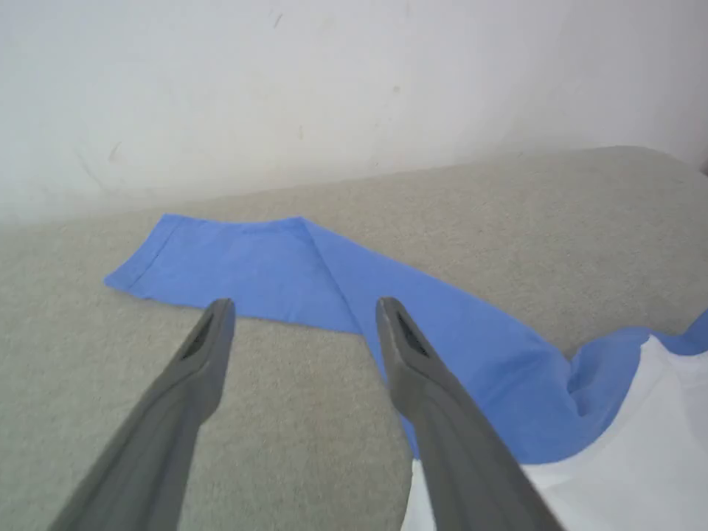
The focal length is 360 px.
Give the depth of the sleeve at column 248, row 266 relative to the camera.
about 30.3 centimetres

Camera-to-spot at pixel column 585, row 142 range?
about 70.0 centimetres

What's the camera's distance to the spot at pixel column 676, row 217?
about 43.6 centimetres

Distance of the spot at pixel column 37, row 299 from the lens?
about 26.2 centimetres

